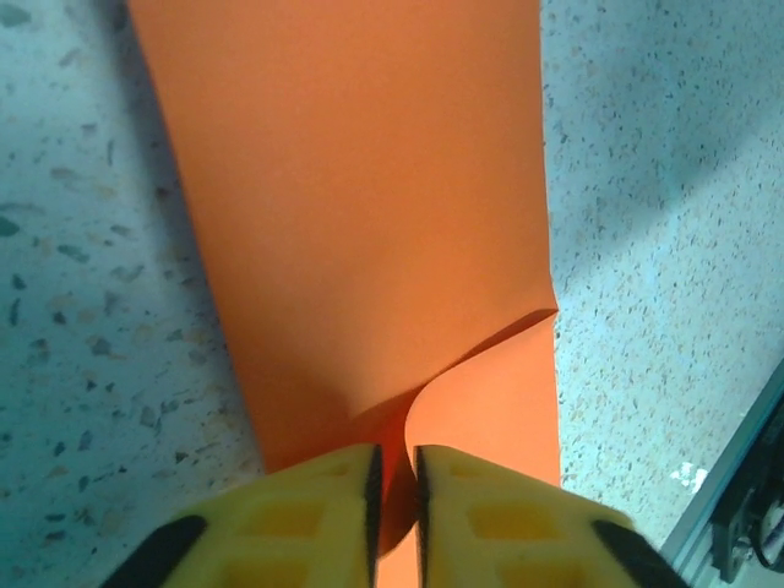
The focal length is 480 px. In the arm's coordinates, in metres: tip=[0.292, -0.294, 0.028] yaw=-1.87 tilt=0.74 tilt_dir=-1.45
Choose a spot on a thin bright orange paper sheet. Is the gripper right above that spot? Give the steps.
Thin bright orange paper sheet: pixel (358, 137)
Where the gripper would land: (355, 439)
Offset right in the picture ≈ 0.001 m
Offset up in the picture ≈ 0.063 m
Picture right, in the arm's axes = (cos(yaw), sin(yaw)) = (cos(-1.87), sin(-1.87)) = (-0.295, -0.956)
Picture up, in the arm's axes = (-sin(yaw), cos(yaw)) = (0.956, -0.295)
Move = offset right * picture right + offset up * picture up = 0.001 * (-0.295, -0.956) + 0.063 * (0.956, -0.295) = (0.060, -0.020) m
New position = tip + move = (0.292, -0.294) + (0.060, -0.020) = (0.352, -0.314) m
Distance to move = sqrt(0.060^2 + (-0.020)^2) = 0.063 m
Lined up (within 0.02 m)? 0.063 >= 0.02, so no
